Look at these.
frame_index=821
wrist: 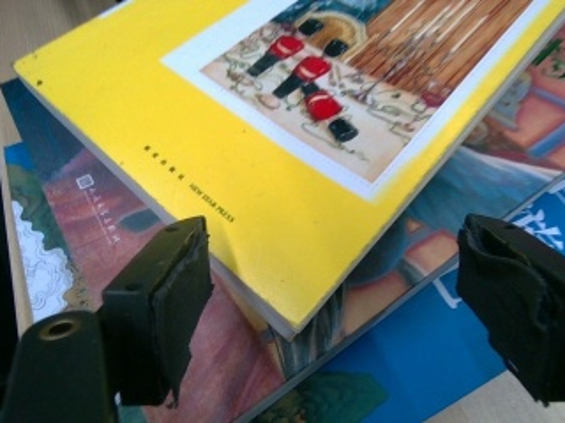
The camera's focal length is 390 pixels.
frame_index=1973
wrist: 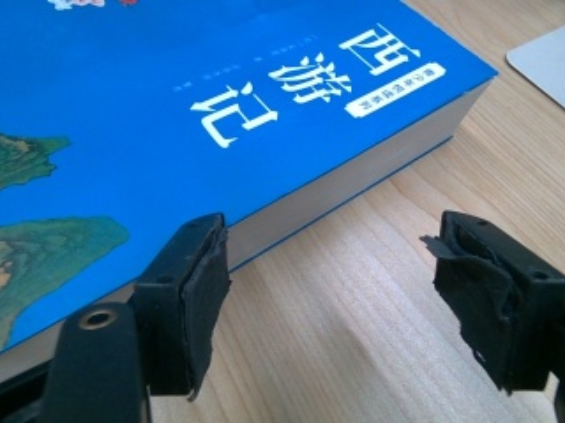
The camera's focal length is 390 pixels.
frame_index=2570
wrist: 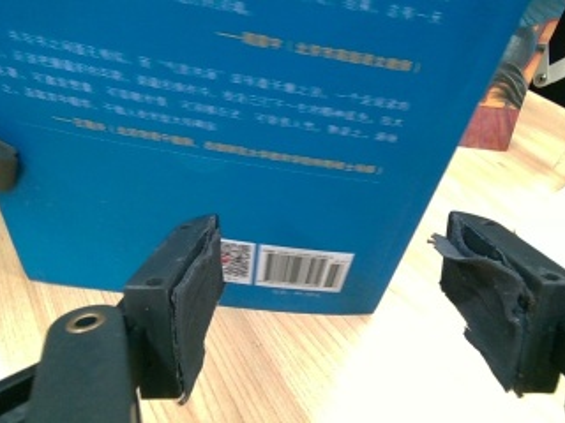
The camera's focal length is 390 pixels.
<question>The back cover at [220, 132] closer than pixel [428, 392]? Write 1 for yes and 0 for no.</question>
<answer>1</answer>
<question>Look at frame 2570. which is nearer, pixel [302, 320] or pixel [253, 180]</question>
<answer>Pixel [253, 180].</answer>
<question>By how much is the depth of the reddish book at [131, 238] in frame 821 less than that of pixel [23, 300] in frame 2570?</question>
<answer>4.9 centimeters.</answer>
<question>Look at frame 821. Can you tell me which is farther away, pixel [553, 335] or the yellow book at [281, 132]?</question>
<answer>The yellow book at [281, 132].</answer>
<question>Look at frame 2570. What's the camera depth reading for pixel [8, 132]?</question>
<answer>13.4 centimeters.</answer>
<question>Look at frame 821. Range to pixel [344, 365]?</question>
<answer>12.7 centimeters.</answer>
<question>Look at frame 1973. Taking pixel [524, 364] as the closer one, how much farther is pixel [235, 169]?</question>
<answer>4.7 centimeters.</answer>
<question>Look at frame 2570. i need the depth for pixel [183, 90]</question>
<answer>12.1 centimeters.</answer>
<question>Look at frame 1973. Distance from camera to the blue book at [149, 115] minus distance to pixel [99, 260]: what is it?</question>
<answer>2.7 centimeters.</answer>
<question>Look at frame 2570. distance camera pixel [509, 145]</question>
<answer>33.7 centimeters.</answer>
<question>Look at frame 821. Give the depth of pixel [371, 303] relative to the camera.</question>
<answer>11.3 centimeters.</answer>
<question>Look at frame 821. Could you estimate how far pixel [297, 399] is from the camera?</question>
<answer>12.4 centimeters.</answer>
